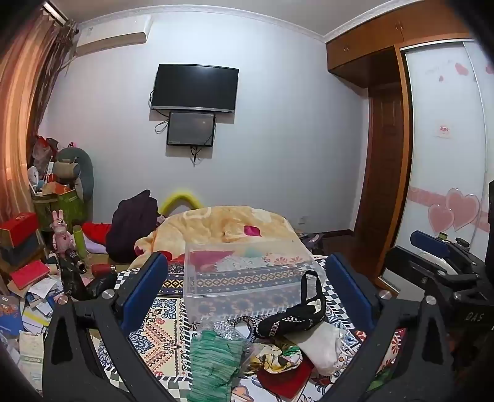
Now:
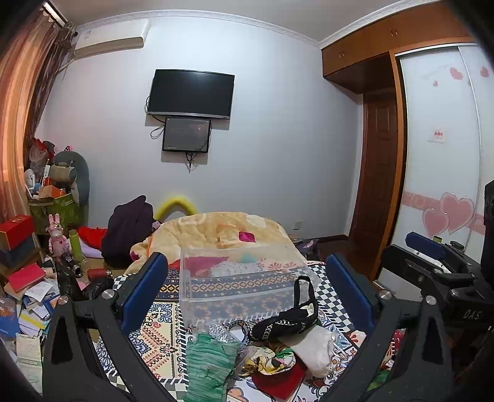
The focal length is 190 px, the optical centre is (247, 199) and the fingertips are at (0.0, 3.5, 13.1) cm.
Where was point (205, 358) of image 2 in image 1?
[210, 356]
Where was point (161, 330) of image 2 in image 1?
[165, 327]
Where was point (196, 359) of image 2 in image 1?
[200, 357]
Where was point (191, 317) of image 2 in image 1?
[196, 313]
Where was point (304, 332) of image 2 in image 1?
[311, 329]
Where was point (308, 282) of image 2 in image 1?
[315, 277]
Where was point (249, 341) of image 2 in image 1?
[255, 337]
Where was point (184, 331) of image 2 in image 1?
[188, 327]
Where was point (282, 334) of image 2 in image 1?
[289, 331]
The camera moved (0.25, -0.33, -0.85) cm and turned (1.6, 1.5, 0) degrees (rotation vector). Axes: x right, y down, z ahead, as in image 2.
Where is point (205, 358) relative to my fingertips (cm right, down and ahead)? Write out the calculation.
In image 1: (210, 356)
Lens distortion: too large to triangulate
Depth by eye ≈ 17.1 cm
Right of the camera ≈ -5.2 cm
Down from the camera ≈ 19.7 cm
From the fingertips = (right, down, depth) − fingertips = (-5.2, 19.7, 17.1) − (0.0, 3.5, 13.1) = (-5.2, 16.2, 4.0) cm
Would the fingertips close on that exact spot? no
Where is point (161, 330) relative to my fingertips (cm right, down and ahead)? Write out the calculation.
In image 1: (165, 327)
Lens distortion: too large to triangulate
Depth by eye ≈ 24.3 cm
Right of the camera ≈ -14.6 cm
Down from the camera ≈ 22.3 cm
From the fingertips = (right, down, depth) − fingertips = (-14.6, 22.3, 24.3) − (0.0, 3.5, 13.1) = (-14.6, 18.8, 11.2) cm
Would the fingertips close on that exact spot? no
